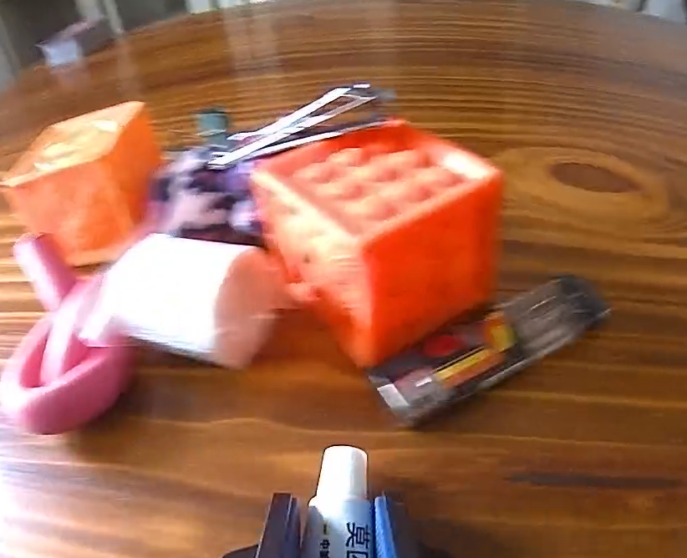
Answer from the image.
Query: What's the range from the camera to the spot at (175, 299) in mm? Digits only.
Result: 143
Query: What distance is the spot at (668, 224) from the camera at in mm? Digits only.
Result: 198
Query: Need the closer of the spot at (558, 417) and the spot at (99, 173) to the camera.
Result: spot at (558, 417)
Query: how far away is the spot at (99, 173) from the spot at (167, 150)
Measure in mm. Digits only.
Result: 112
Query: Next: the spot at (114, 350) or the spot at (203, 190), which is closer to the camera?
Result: spot at (114, 350)
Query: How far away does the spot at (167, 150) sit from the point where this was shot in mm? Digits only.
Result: 291
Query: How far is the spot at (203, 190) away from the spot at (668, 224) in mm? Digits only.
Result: 196
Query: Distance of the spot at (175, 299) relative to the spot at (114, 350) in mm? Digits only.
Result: 31
